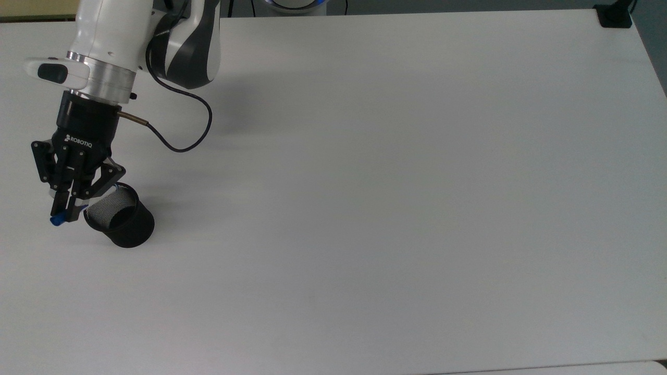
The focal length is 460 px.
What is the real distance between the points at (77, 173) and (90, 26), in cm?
19.5
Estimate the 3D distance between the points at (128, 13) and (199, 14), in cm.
11.0
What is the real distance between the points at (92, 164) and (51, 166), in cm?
7.6
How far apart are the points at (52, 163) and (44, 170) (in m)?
0.019
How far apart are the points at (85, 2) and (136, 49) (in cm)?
8.0
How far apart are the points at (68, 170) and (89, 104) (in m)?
0.111
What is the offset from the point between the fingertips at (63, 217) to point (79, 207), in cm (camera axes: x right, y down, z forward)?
2.6, -1.5, -0.6
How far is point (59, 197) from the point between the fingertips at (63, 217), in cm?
3.2
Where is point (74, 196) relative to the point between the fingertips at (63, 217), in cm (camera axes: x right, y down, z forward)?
2.5, -3.1, -1.7
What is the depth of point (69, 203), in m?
0.650
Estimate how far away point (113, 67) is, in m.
0.610
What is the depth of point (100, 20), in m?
0.592
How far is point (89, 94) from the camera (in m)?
0.616
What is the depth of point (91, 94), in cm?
61.6
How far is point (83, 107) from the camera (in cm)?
61.1
